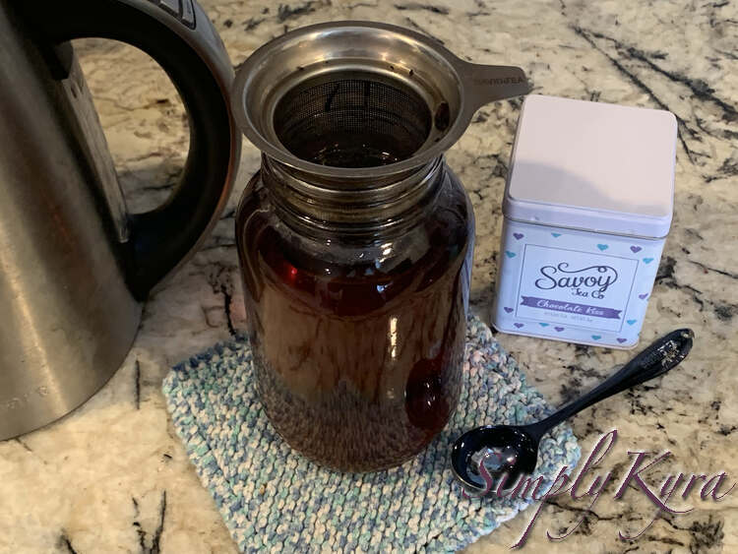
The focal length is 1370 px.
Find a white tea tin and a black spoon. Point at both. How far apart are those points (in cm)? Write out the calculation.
White tea tin: at (584, 219), depth: about 63.8 cm
Black spoon: at (527, 437), depth: about 64.8 cm
Difference in the image plane: about 10.6 cm
Depth difference = 64.8 - 63.8 = 1.0 cm
Distance = sqrt(difference in the image plane^2 + depth difference^2) = sqrt(10.6^2 + 1.0^2) = 10.6 cm
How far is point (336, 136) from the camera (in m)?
0.598
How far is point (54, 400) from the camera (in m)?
0.660
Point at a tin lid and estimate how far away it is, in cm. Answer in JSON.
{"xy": [593, 167], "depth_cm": 66.1}
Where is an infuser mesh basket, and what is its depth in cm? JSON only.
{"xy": [352, 121], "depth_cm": 59.1}
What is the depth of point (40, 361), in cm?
63.5
